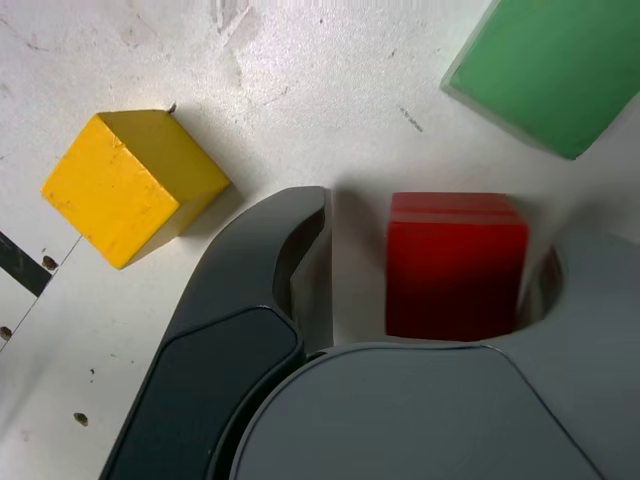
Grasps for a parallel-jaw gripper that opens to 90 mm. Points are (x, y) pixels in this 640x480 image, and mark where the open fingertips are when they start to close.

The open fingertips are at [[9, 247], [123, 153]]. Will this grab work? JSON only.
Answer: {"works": false, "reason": "finger_hits_object"}

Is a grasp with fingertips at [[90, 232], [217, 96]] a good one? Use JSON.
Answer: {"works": true}

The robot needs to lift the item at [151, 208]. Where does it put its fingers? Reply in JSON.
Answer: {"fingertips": [[88, 98], [217, 263]]}

